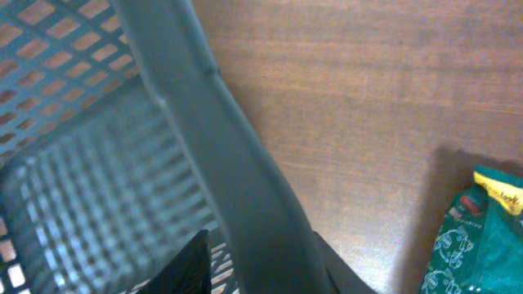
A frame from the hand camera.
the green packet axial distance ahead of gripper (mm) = 100
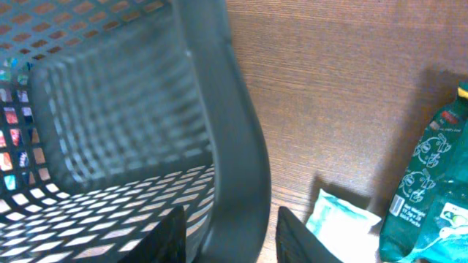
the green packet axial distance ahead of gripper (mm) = 119
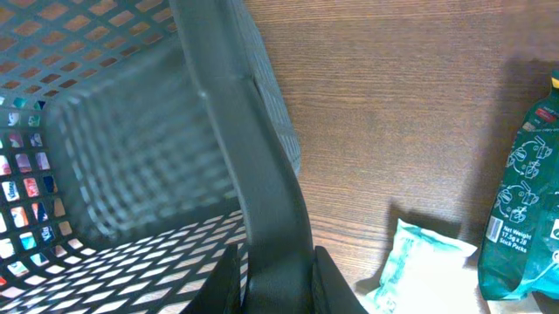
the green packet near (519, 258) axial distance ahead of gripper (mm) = 126
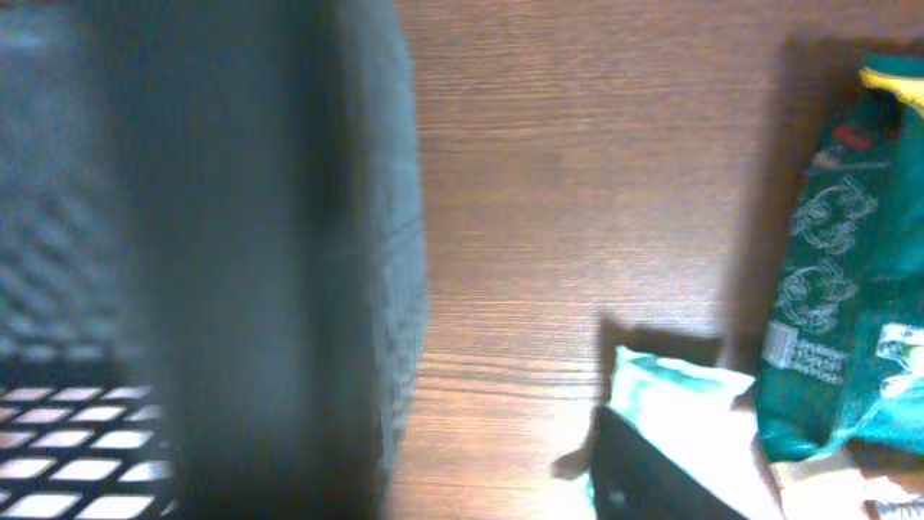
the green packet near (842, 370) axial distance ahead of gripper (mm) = 125
